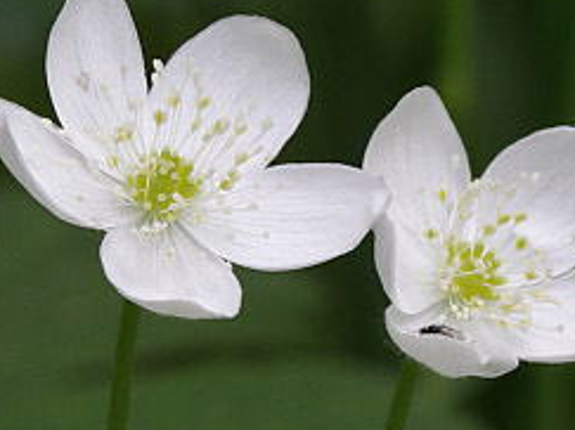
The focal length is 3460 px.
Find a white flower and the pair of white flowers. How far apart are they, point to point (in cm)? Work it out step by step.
White flower: at (178, 157), depth ≈ 23.8 cm
Pair of white flowers: at (315, 213), depth ≈ 23.4 cm
Difference across the image ≈ 1.0 cm
Depth difference = 23.8 - 23.4 = 0.4 cm
Straight-line distance = sqrt(difference across the image^2 + depth difference^2) = sqrt(1.0^2 + 0.4^2) = 1.1 cm
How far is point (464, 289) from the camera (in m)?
0.238
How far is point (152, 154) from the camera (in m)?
0.237
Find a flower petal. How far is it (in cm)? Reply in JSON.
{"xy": [415, 194], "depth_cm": 23.9}
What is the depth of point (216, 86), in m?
0.243
